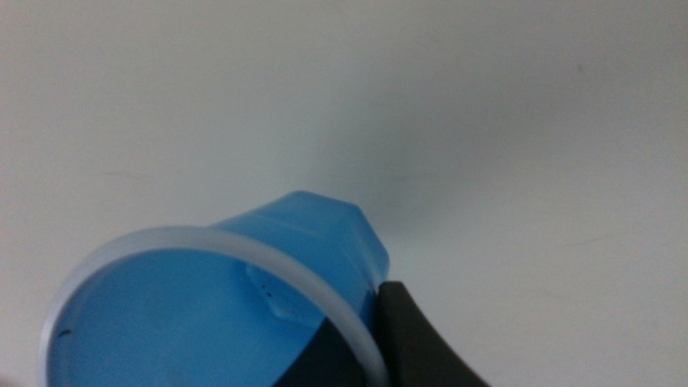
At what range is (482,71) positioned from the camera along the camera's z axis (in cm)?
16.9

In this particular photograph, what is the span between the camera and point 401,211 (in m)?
0.182

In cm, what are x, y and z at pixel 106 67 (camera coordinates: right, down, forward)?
(-9.2, -5.2, 19.5)

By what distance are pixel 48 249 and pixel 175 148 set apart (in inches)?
3.04

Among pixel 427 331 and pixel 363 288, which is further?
pixel 363 288

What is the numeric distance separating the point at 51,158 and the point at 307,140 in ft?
0.370

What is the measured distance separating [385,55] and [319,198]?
0.190 ft

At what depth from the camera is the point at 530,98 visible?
16.8 cm

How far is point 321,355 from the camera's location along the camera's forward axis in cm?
8.3

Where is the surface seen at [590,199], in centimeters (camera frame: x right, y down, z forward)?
(8.8, 0.1, 17.0)

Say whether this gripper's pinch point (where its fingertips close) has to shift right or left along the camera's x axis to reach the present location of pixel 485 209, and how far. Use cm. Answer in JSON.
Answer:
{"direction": "right", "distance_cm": 4.7}

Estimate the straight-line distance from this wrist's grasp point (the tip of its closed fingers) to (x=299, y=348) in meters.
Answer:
0.052

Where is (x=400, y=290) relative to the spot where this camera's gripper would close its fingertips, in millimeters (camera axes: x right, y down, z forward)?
(7, -10, -6)

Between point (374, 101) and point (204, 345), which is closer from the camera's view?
point (204, 345)

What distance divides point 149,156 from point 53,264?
70mm

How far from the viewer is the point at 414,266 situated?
0.185 meters

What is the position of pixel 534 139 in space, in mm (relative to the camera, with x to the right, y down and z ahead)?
(69, -20, 170)

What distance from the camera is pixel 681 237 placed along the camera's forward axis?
0.166m

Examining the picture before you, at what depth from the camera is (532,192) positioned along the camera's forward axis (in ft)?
0.567

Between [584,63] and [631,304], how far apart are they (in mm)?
86

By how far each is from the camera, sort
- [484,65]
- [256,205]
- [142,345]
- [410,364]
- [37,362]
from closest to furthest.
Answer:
1. [410,364]
2. [142,345]
3. [484,65]
4. [256,205]
5. [37,362]

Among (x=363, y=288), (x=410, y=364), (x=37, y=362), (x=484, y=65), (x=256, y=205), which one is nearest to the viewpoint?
(x=410, y=364)

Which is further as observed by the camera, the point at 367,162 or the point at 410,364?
the point at 367,162

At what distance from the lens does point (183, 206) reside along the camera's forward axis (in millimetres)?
199

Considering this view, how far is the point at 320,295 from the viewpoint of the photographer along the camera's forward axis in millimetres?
134

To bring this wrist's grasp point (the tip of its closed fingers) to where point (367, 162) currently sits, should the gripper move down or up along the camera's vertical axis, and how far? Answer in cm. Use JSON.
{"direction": "up", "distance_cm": 4.4}

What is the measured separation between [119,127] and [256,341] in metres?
0.105
